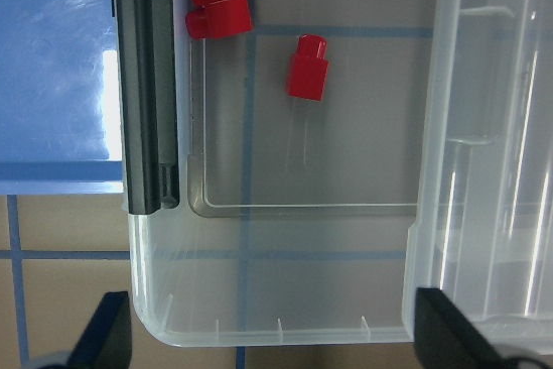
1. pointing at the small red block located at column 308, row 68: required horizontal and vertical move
right by 53 mm / up by 85 mm
